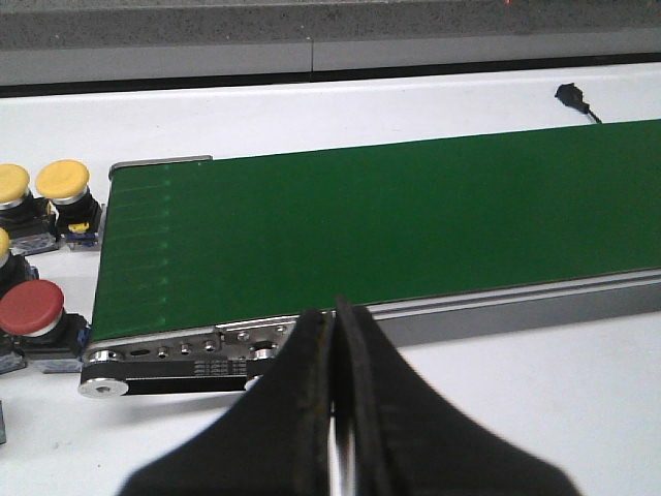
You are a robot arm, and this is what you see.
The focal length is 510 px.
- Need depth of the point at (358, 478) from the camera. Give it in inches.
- 2.9 in
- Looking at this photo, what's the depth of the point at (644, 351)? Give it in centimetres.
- 39.3 cm
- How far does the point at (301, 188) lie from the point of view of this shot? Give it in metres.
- 0.395 m
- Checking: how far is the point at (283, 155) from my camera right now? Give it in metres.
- 0.416 m
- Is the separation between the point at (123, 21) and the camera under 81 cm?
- Yep
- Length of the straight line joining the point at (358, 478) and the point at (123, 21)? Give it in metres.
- 0.530 m
